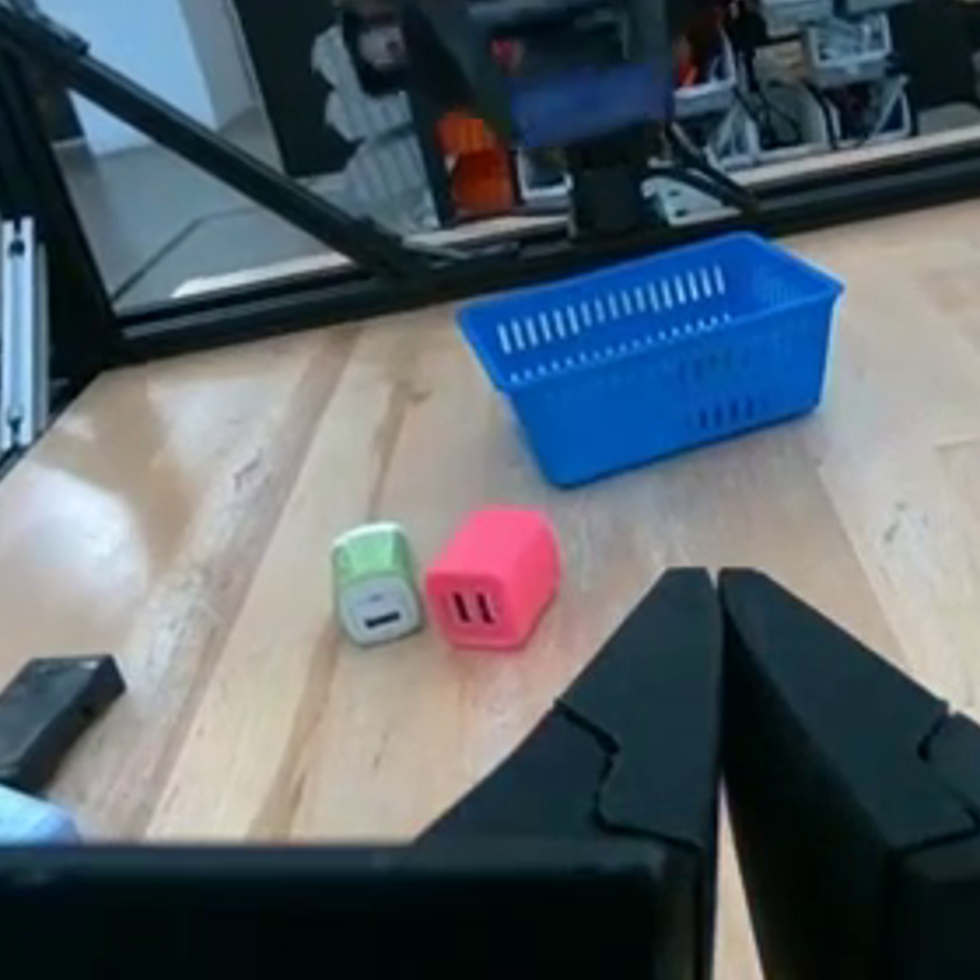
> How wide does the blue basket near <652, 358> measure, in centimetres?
about 13.9 cm
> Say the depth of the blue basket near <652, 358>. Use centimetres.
about 46.4 cm
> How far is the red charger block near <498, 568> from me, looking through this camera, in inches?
about 14.9 in
